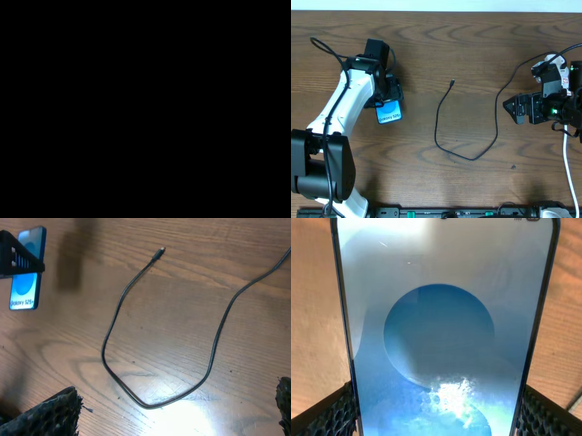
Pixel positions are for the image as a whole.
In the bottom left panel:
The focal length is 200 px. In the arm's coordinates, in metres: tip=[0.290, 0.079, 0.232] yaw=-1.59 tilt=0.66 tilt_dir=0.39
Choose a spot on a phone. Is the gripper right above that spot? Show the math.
Phone: pixel (26, 284)
Going straight down, the gripper lands at: (215, 371)
Offset right in the picture ≈ -0.320 m
Offset up in the picture ≈ 0.148 m
Picture right, in the arm's axes = (cos(yaw), sin(yaw)) = (cos(-1.59), sin(-1.59)) = (-0.019, -1.000)
Picture up, in the arm's axes = (-sin(yaw), cos(yaw)) = (1.000, -0.019)
Move = offset right · picture right + offset up · picture up = -0.320 · (-0.019, -1.000) + 0.148 · (1.000, -0.019) = (0.154, 0.317) m
Goal = tip + move = (0.290, 0.079) + (0.154, 0.317) = (0.444, 0.396) m
Length of the move = √(0.154² + 0.317²) = 0.352 m
Lined up (within 0.02 m)? 0.352 ≥ 0.02, so no
